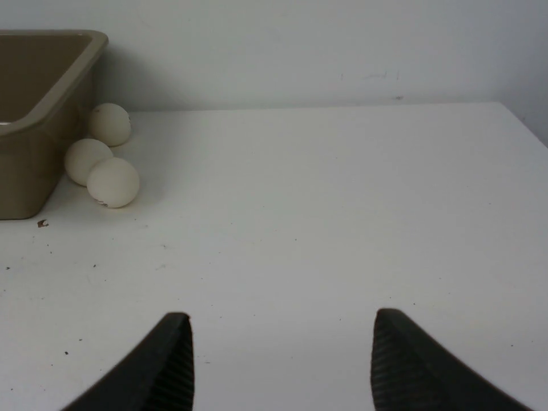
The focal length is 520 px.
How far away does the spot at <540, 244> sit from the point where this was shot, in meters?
About 0.393 meters
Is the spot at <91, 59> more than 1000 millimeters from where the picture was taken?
No
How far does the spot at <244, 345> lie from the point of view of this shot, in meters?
About 0.309 meters
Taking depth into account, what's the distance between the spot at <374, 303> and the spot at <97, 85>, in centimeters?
About 39.3 centimeters
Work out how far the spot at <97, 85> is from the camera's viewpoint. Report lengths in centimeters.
About 56.3 centimeters
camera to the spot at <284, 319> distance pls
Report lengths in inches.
About 12.8 inches
